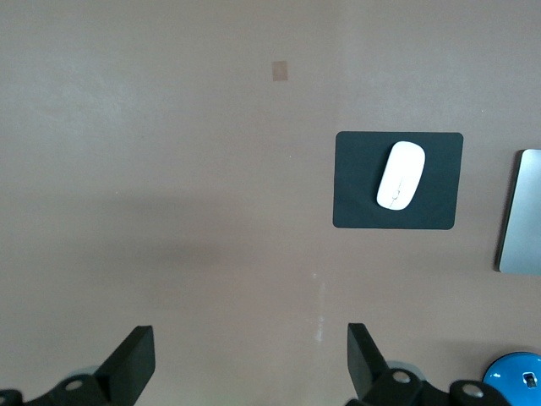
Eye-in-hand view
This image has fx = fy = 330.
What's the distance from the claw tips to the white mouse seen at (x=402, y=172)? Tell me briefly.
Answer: My estimate: 17.1 in.
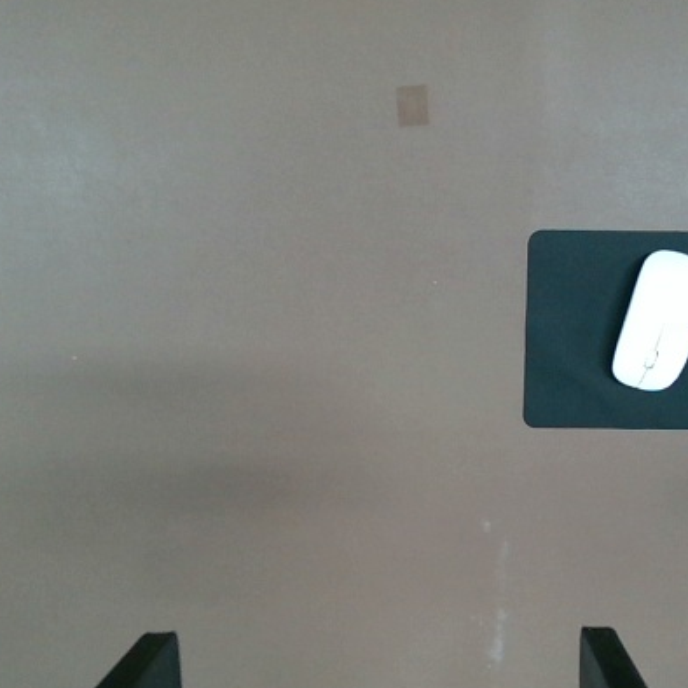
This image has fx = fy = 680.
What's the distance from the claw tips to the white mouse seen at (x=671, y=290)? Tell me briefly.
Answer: My estimate: 17.2 in.
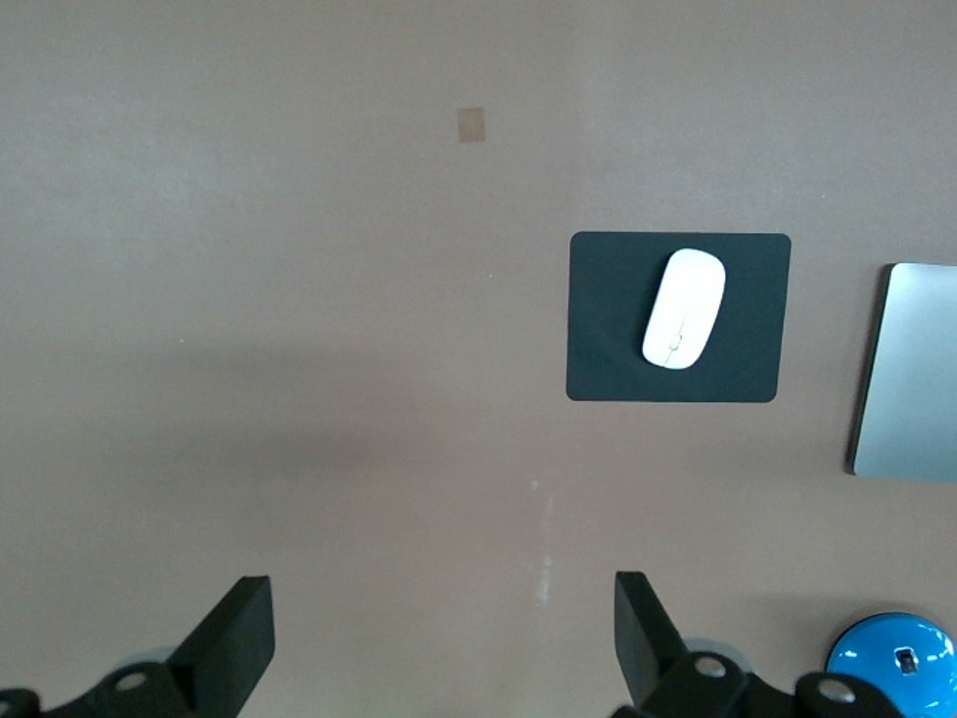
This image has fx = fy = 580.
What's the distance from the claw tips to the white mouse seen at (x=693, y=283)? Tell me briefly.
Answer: My estimate: 17.2 in.
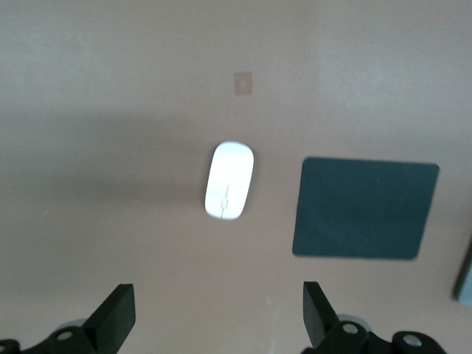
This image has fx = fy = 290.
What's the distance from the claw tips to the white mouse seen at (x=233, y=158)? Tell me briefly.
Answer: My estimate: 10.0 in.
